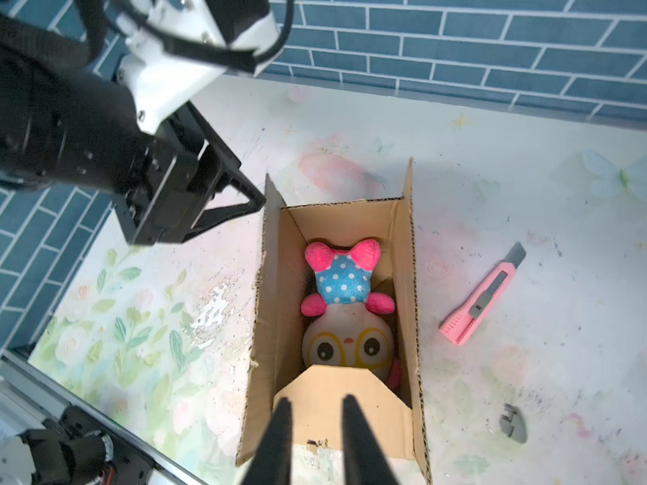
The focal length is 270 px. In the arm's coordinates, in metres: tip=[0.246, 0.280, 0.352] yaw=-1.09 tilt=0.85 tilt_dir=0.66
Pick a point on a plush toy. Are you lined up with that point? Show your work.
Plush toy: at (348, 337)
Going straight down, the gripper lands at: (348, 382)
Gap right in the image ~ -0.005 m
Gap up in the image ~ 0.043 m
Image right, in the arm's axes = (cos(yaw), sin(yaw)) = (cos(-1.09), sin(-1.09)) = (0.462, -0.887)
Image up, in the arm's axes = (-sin(yaw), cos(yaw)) = (0.887, 0.462)
Move = gap right * image right + gap up * image up = -0.005 * (0.462, -0.887) + 0.043 * (0.887, 0.462) = (0.036, 0.024) m
Goal = tip + move = (0.246, 0.280) + (0.036, 0.024) = (0.282, 0.304) m
Length of the move = sqrt(0.036**2 + 0.024**2) = 0.043 m
Lined up (within 0.02 m)? 0.043 >= 0.02, so no
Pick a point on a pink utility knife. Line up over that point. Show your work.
Pink utility knife: at (467, 317)
Going straight down, the gripper lands at: (348, 382)
Gap right in the image ~ 0.162 m
Gap up in the image ~ 0.072 m
Image right, in the arm's axes = (cos(yaw), sin(yaw)) = (cos(-1.09), sin(-1.09)) = (0.462, -0.887)
Image up, in the arm's axes = (-sin(yaw), cos(yaw)) = (0.887, 0.462)
Move = gap right * image right + gap up * image up = 0.162 * (0.462, -0.887) + 0.072 * (0.887, 0.462) = (0.139, -0.110) m
Goal = tip + move = (0.246, 0.280) + (0.139, -0.110) = (0.385, 0.170) m
Length of the move = sqrt(0.139**2 + (-0.110)**2) = 0.177 m
Lined up before moving (within 0.02 m)? 0.177 >= 0.02, so no
